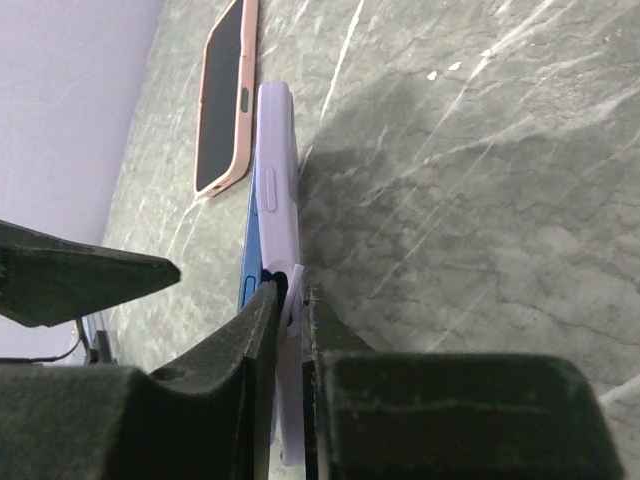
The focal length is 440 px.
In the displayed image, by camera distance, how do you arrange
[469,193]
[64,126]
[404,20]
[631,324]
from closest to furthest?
[631,324]
[469,193]
[404,20]
[64,126]

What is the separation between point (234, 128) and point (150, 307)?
226 millimetres

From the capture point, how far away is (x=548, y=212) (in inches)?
5.13

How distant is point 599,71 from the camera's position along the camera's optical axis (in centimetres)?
12.5

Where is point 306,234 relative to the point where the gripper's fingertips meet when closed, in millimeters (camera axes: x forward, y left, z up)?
(80, -2, 21)

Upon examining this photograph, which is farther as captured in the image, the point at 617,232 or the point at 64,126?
the point at 64,126

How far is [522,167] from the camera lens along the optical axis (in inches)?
5.48

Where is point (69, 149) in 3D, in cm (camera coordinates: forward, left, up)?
(63.5, 37.4, 13.5)

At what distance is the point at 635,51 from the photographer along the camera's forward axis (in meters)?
0.118

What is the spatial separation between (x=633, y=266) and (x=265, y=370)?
0.316 ft

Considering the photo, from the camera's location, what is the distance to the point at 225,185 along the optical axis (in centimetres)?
31.2

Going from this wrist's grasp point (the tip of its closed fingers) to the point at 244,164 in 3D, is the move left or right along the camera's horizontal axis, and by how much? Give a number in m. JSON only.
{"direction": "left", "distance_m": 0.042}

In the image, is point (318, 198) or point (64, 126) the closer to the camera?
point (318, 198)

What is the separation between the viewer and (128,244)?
542 mm

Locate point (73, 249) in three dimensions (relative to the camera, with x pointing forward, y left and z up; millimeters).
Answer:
(162, 94, -4)

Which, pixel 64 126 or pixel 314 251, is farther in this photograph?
pixel 64 126

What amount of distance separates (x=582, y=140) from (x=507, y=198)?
27 millimetres

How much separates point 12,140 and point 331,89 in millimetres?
574

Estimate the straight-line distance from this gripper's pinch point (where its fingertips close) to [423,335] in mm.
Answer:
51

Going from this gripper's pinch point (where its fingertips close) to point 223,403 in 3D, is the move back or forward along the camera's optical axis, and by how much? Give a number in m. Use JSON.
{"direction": "back", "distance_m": 0.092}

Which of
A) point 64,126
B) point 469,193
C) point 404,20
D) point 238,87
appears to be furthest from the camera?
point 64,126

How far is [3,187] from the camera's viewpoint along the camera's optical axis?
612mm

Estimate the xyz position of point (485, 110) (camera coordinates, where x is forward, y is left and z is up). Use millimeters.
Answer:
(153, -58, 46)

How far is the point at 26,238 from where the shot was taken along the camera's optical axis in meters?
0.156

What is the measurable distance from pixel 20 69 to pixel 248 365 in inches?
26.67

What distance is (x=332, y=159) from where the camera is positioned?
22.2cm

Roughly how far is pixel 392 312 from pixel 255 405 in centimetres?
9.5
